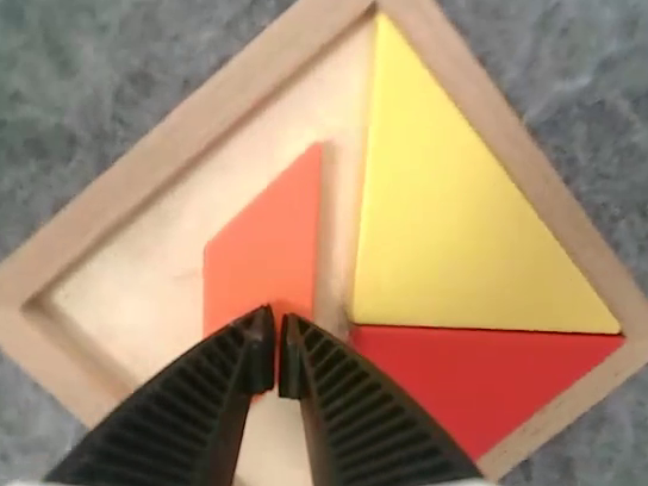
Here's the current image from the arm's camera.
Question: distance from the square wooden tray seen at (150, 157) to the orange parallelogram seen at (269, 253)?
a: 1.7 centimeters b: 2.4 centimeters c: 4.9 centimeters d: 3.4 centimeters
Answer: d

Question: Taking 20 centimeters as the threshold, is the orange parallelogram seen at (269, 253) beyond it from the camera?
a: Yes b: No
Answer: b

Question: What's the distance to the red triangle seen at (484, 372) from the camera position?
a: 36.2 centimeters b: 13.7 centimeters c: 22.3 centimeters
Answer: b

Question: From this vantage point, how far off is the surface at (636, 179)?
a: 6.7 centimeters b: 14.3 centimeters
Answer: b

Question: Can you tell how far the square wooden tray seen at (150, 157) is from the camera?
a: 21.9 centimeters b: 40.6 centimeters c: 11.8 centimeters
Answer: c

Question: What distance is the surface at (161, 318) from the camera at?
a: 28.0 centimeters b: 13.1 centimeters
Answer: b

